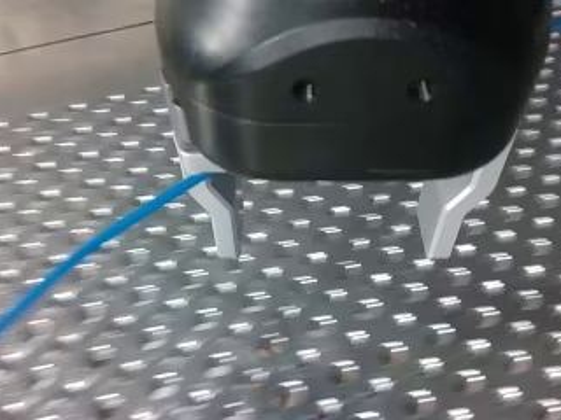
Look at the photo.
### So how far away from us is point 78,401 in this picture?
Looks like 7.3 inches.

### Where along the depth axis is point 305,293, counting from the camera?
Approximately 8.4 inches.

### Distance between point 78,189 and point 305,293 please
Roughly 4.7 inches.

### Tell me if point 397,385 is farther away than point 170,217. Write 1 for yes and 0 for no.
0

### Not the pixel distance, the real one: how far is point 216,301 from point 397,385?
About 3.0 inches.

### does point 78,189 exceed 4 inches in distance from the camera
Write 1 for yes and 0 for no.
1

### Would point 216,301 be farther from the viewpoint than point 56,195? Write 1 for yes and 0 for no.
0

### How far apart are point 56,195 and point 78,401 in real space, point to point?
That's roughly 4.1 inches.

